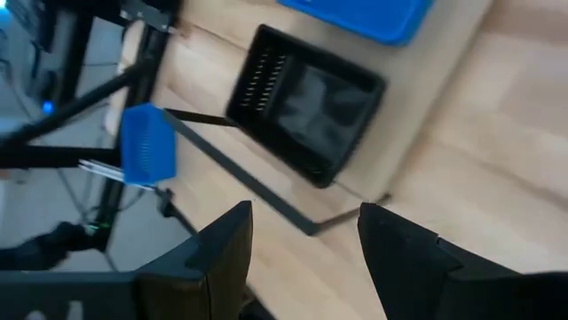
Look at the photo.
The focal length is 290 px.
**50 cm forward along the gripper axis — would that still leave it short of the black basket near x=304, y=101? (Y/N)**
N

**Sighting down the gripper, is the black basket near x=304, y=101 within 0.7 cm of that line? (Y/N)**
N

